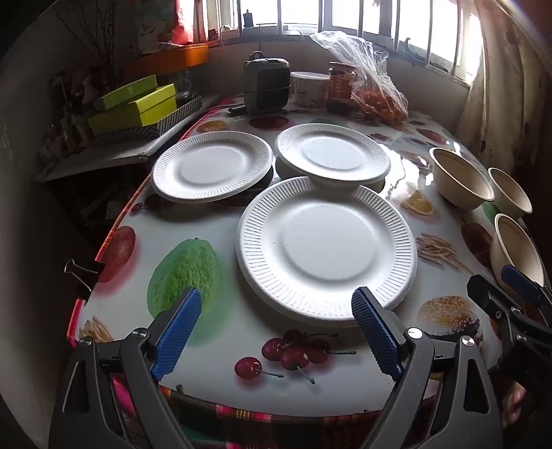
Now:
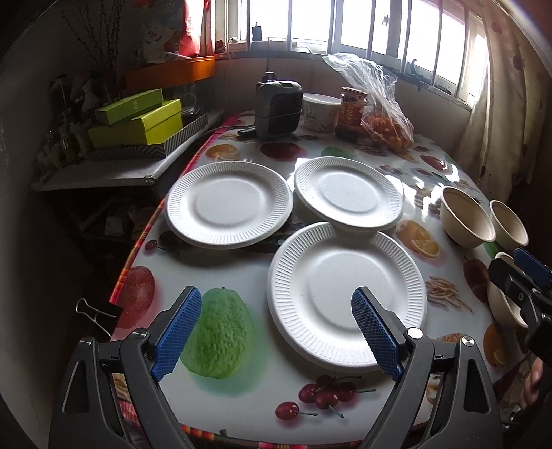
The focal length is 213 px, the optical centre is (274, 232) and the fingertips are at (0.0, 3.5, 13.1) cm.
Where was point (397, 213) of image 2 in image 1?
[383, 170]
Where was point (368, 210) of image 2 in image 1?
[353, 168]
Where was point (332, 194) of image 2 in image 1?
[315, 155]
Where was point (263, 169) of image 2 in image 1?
[246, 136]
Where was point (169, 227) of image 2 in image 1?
[154, 190]
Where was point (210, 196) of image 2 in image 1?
[195, 162]
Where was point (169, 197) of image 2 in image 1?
[156, 165]
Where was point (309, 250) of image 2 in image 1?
[285, 202]
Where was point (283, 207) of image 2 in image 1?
[262, 165]
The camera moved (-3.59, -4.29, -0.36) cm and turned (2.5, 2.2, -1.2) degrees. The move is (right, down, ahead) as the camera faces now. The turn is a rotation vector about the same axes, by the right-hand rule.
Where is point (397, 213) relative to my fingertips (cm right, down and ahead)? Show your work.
Same point in image 1: (383, 170)
Lens distortion: too large to triangulate
Estimated depth ≈ 26.7 cm
Right of the camera ≈ 17.5 cm
Down from the camera ≈ -2.7 cm
Offset = (right, down, depth) - fingertips = (17.5, -2.7, 26.7) - (0.0, 3.5, 13.1) = (17.5, -6.2, 13.6) cm
If I closed now, would that point be between the fingertips? no
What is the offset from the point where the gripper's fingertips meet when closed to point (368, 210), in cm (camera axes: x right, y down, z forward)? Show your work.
Same point in image 1: (353, 168)
Lens distortion: too large to triangulate
Estimated depth ≈ 28.4 cm
Right of the camera ≈ 13.5 cm
Down from the camera ≈ -3.1 cm
Offset = (right, down, depth) - fingertips = (13.5, -3.1, 28.4) - (0.0, 3.5, 13.1) = (13.5, -6.6, 15.3) cm
If I closed now, would that point be between the fingertips? no
